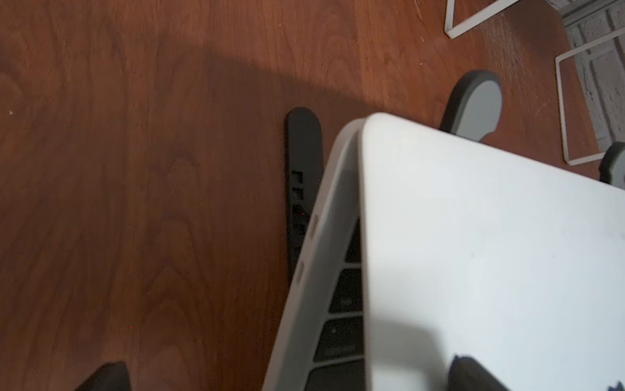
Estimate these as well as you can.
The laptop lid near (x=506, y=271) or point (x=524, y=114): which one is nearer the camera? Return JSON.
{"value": "laptop lid near (x=506, y=271)"}
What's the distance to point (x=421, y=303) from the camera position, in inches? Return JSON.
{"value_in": 4.0}
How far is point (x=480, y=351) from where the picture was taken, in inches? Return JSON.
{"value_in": 4.5}
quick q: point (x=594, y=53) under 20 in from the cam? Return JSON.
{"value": false}
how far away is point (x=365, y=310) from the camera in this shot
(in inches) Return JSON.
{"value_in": 3.7}
